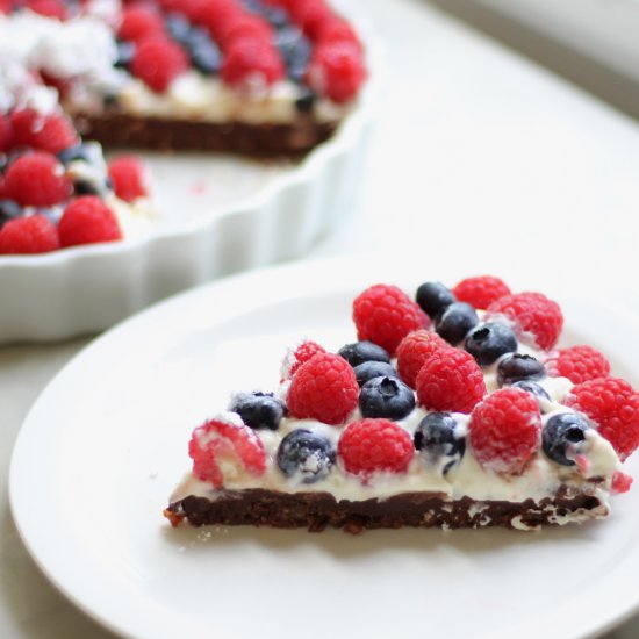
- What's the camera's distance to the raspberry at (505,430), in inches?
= 15.5
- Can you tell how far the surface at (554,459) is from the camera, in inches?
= 15.8
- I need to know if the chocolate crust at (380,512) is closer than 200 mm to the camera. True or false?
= false
